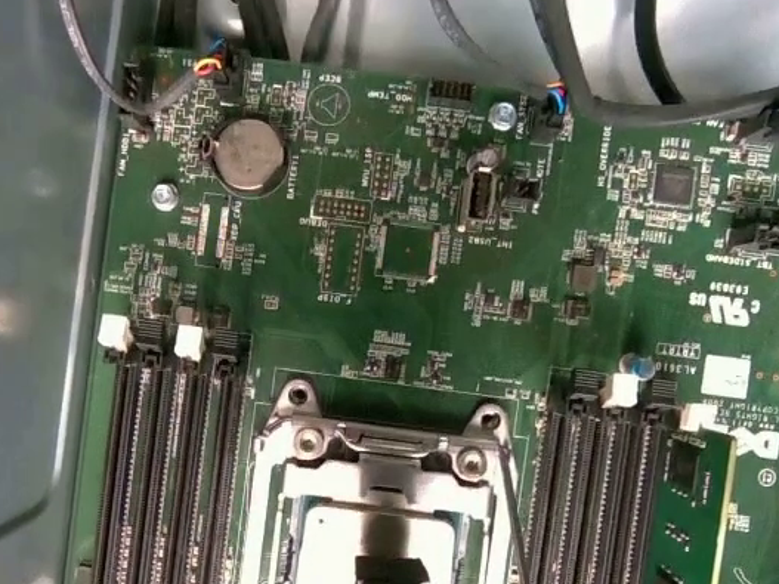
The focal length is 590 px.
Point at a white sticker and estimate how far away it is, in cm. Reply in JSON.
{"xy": [728, 376], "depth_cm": 16.8}
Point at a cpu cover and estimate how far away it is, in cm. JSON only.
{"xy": [383, 448], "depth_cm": 16.6}
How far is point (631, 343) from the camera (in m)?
0.169
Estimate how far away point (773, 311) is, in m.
0.168
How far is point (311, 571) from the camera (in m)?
0.163
